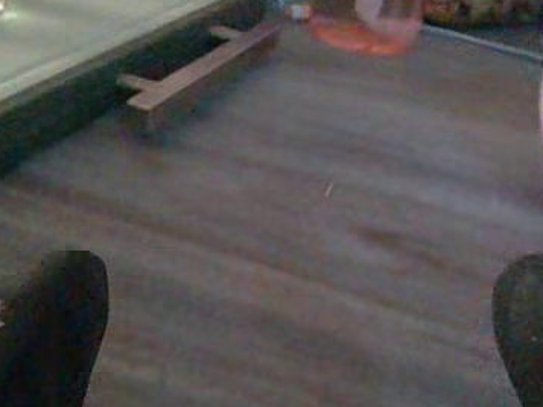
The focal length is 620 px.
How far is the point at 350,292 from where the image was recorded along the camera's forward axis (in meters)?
0.198

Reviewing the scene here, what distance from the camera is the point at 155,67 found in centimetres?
30.2

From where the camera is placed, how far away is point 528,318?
0.293 ft

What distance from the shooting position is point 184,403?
152 mm

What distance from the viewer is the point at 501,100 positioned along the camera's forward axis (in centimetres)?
36.9

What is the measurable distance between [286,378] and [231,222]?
0.070m

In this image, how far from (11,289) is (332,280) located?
13.5cm

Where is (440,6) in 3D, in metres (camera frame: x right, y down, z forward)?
(0.125, -0.145, 0.471)

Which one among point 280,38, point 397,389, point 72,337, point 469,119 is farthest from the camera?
point 280,38

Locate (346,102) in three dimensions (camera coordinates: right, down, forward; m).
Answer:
(0.039, -0.052, 0.327)

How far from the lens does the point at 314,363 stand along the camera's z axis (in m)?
0.170

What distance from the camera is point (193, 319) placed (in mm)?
176

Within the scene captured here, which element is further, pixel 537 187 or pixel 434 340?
pixel 537 187

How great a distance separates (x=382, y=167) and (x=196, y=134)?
81mm

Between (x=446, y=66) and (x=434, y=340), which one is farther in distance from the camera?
(x=446, y=66)

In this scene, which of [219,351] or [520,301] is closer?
[520,301]

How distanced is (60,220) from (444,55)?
0.306 meters

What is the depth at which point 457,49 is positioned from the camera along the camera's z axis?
438 mm

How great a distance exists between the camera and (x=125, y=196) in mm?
222

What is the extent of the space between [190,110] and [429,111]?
130 mm

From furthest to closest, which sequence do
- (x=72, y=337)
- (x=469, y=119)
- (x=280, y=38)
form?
(x=280, y=38), (x=469, y=119), (x=72, y=337)

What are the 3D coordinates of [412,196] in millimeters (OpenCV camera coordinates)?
(58, -2, 255)

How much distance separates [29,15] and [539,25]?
1.329 ft
